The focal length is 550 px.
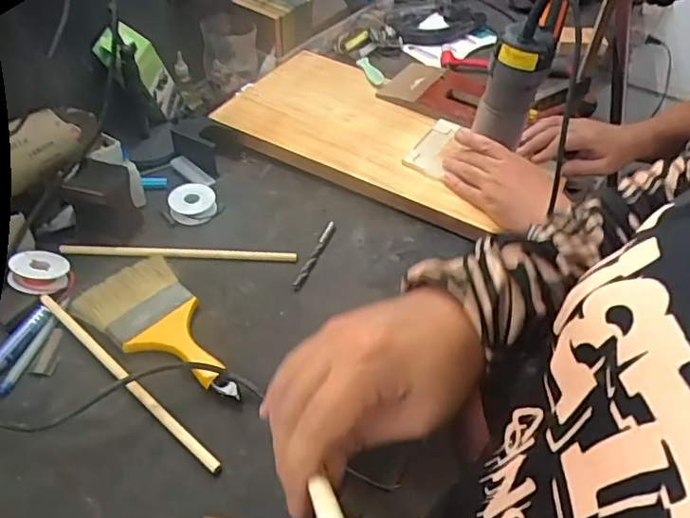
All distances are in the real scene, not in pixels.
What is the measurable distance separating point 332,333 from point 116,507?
332 mm

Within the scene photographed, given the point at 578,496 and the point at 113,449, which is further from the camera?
the point at 113,449

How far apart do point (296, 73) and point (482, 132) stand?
401 millimetres

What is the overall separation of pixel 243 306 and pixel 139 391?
0.15 meters

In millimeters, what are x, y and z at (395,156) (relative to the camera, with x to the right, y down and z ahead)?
(77, -156, 834)

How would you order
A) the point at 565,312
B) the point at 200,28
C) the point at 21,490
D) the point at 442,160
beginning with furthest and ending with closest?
1. the point at 200,28
2. the point at 442,160
3. the point at 21,490
4. the point at 565,312

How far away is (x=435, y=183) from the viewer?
783 mm

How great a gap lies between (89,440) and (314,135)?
1.738ft

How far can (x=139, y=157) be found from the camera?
840 millimetres

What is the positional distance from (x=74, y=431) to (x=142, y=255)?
238mm

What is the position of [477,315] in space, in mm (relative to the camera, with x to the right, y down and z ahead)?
(69, 30, 287)

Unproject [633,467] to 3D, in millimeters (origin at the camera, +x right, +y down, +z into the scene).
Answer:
(87, 62, 165)

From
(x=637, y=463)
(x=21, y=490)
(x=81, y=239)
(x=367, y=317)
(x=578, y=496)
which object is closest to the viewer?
(x=637, y=463)

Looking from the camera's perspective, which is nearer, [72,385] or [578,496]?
[578,496]

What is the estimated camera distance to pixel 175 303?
635 millimetres

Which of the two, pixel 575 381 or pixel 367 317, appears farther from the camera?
pixel 367 317

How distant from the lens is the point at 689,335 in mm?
161

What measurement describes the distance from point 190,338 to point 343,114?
470 millimetres

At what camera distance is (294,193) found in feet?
2.67

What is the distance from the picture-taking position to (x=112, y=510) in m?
0.49

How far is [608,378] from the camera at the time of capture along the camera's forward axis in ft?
0.60

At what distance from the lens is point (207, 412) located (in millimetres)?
555

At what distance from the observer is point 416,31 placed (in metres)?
1.17
